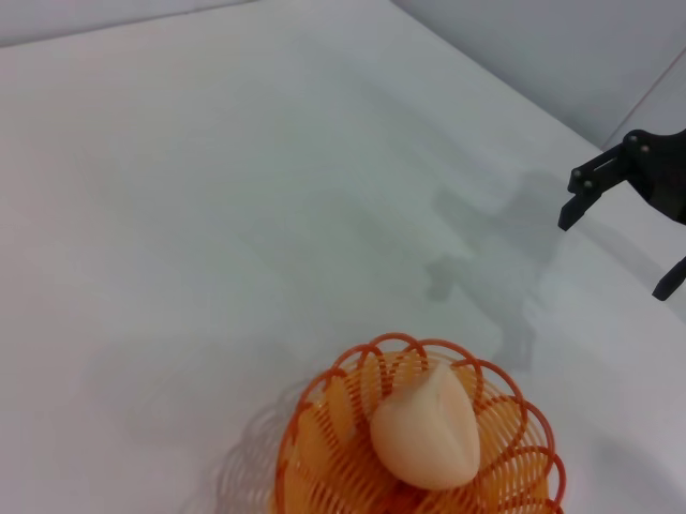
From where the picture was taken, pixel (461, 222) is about 0.572 metres away.
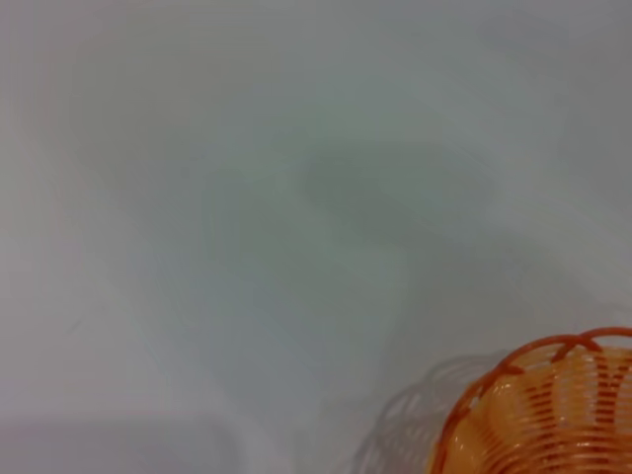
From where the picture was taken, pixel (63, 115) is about 0.291 metres away.
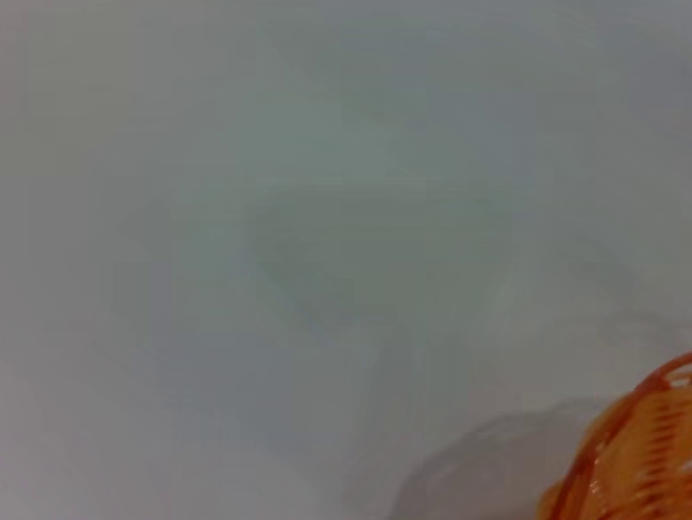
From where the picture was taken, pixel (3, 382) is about 0.244 metres away.
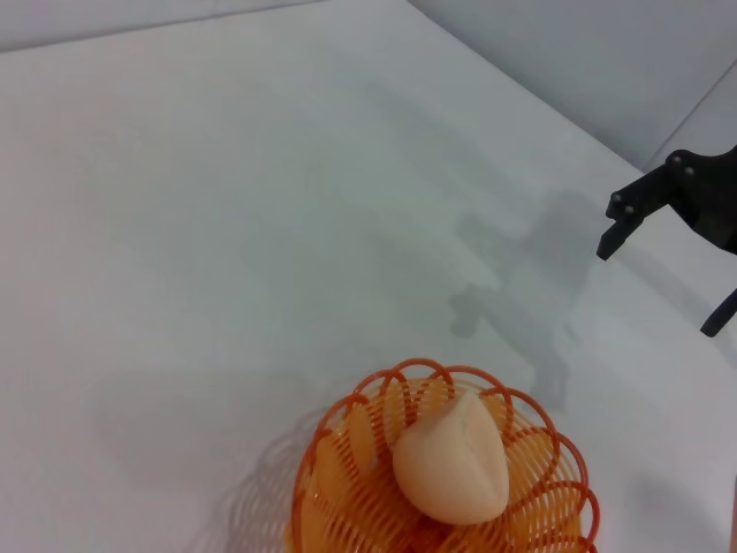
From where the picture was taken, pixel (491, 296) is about 0.524 metres away.
